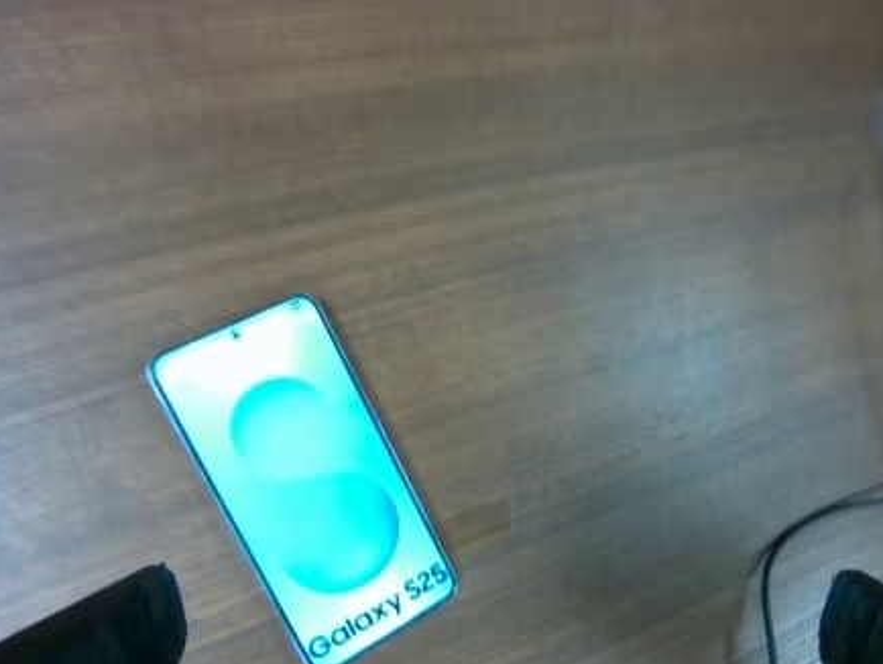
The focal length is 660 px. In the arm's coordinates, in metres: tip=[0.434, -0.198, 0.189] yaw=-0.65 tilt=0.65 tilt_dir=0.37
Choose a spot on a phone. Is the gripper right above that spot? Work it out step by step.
Phone: pixel (277, 424)
Going straight down, the gripper lands at: (338, 487)
Offset right in the picture ≈ -0.025 m
Offset up in the picture ≈ 0.025 m
Picture right, in the arm's axes = (cos(yaw), sin(yaw)) = (cos(-0.65), sin(-0.65)) = (0.796, -0.605)
Picture up, in the arm's axes = (-sin(yaw), cos(yaw)) = (0.605, 0.796)
Move = offset right · picture right + offset up · picture up = -0.025 · (0.796, -0.605) + 0.025 · (0.605, 0.796) = (-0.005, 0.035) m
Goal = tip + move = (0.434, -0.198) + (-0.005, 0.035) = (0.429, -0.163) m
Distance to move = √((-0.005)² + 0.035²) = 0.035 m
Lined up (within 0.02 m)? 0.035 ≥ 0.02, so no
